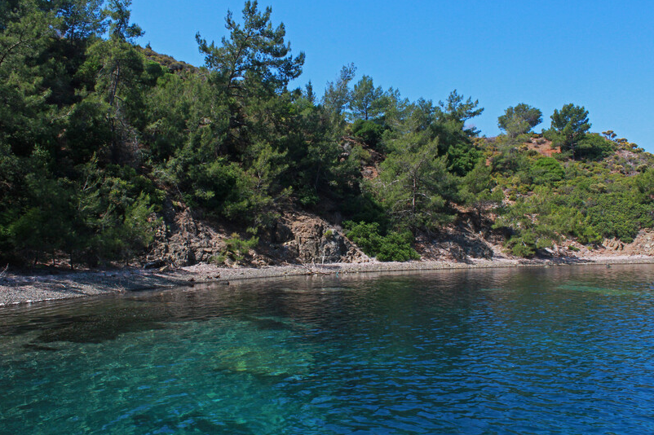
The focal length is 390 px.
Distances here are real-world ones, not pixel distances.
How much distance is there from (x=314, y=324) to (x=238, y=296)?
9.24m

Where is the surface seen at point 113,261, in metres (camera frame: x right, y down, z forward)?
(-17.43, 3.62, 31.78)

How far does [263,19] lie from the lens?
46437 mm

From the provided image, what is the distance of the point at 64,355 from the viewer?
43.6ft

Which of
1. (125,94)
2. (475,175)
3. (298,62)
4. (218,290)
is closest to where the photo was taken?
(218,290)

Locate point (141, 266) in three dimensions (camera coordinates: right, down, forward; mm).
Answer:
(-15638, 4149, 32788)

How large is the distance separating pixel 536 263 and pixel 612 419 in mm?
52101

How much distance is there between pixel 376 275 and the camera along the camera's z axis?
40240 mm

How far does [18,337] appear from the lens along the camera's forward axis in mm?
15106

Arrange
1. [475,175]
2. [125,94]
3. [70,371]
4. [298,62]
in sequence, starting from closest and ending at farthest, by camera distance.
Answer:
[70,371]
[125,94]
[298,62]
[475,175]

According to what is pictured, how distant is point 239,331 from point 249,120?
37.3 meters

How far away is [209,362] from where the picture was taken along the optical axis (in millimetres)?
13080

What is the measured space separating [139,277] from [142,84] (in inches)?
1049

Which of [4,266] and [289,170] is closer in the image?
[4,266]

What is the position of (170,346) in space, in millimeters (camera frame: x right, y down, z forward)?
(-5904, 4855, 14626)

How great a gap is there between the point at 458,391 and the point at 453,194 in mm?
50969

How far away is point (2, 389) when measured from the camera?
34.2 ft

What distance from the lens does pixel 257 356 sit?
45.3 ft

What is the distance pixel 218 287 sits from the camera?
29862 mm

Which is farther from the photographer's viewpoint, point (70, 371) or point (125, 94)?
point (125, 94)

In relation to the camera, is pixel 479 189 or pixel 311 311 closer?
pixel 311 311

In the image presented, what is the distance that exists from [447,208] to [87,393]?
187 feet

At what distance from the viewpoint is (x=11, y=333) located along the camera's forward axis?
1561 centimetres
